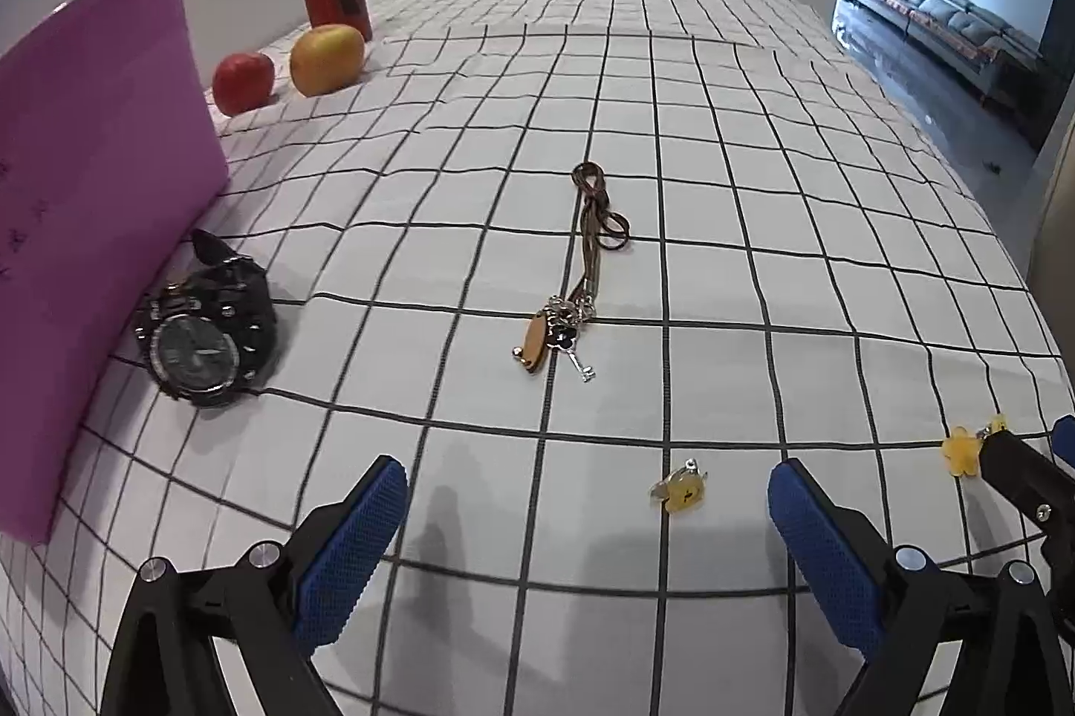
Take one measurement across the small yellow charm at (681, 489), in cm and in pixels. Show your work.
Actual size ≈ 1.6 cm
Endpoints: (661, 505), (704, 473)
Size in pixels = √((704 − 661)² + (505 − 473)²) = 54 px
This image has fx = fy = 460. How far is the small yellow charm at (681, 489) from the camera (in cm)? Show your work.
Depth = focal length × actual size ÷ size in pixels = 460 × 1.6 ÷ 54 = 13.6 cm
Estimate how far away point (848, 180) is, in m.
0.231
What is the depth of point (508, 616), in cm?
10.7
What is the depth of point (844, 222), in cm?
20.5
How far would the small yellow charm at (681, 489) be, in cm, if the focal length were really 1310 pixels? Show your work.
Depth = focal length × actual size ÷ size in pixels = 1310 × 1.6 ÷ 54 = 38.8 cm
